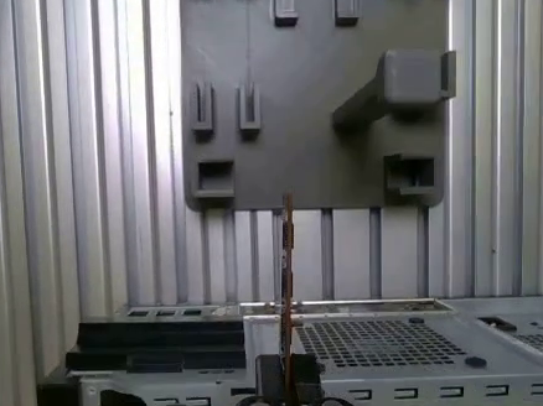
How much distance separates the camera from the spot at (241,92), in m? 0.374 metres.
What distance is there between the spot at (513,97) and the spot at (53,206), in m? 0.378 metres.
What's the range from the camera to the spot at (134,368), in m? 0.233 metres.
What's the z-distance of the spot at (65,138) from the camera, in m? 0.381 metres.
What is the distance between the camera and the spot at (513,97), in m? 0.407 metres.
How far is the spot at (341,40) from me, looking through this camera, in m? 0.391 metres.
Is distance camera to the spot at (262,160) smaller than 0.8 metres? Yes.
